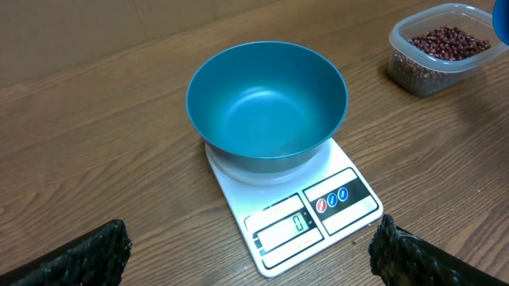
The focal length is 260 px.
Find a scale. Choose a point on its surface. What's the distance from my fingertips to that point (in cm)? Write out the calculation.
Where the fingertips would meet: pixel (252, 234), depth ≈ 9.5 cm
Scale: pixel (299, 206), depth ≈ 28.4 cm
Forward = object depth − fingertip depth = 28.4 − 9.5 = 18.9 cm
Right of the fingertips ≈ 4.9 cm
Down from the fingertips ≈ 3.6 cm
Straight-line distance = √(forward² + right² + down²) = √(18.9² + 4.9² + 3.6²) = 19.9 cm
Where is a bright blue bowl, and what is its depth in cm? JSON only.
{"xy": [267, 98], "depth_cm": 34.8}
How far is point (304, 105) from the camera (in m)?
0.34
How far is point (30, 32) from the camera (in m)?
0.42
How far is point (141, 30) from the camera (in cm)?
49.5
